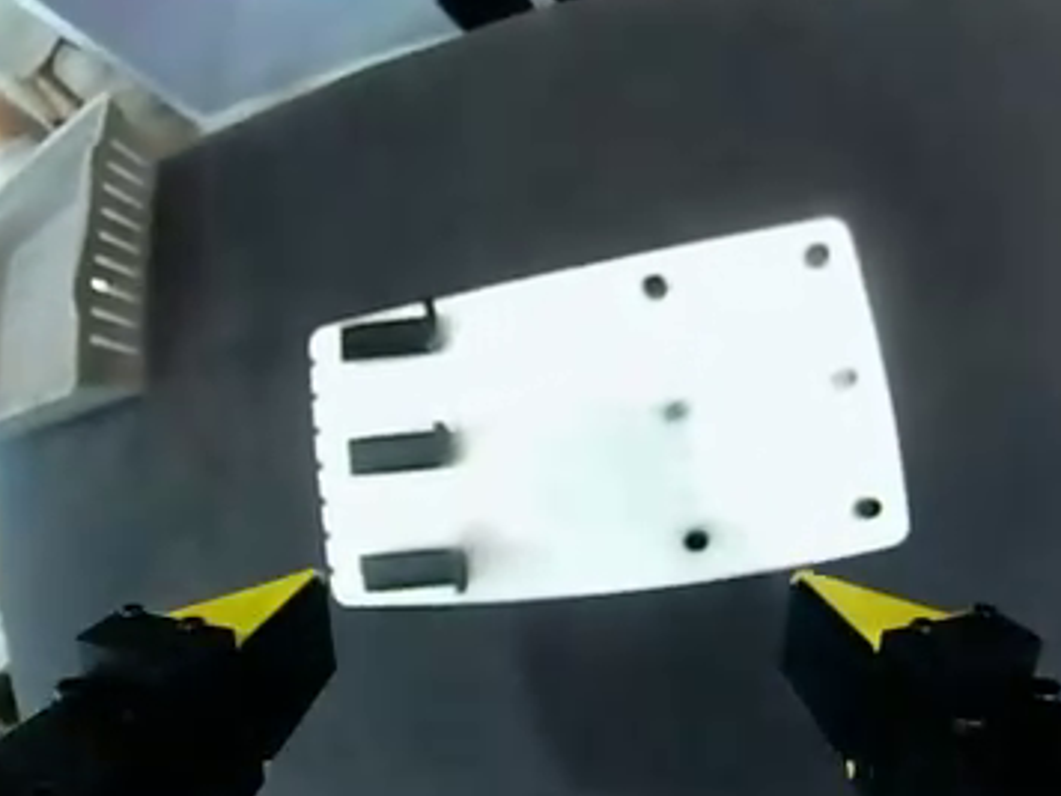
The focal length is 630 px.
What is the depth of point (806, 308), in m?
0.281
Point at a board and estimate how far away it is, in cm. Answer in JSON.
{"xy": [624, 415], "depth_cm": 29.4}
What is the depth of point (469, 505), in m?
0.306
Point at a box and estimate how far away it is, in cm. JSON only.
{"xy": [55, 281], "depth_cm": 44.1}
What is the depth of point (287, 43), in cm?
134.3
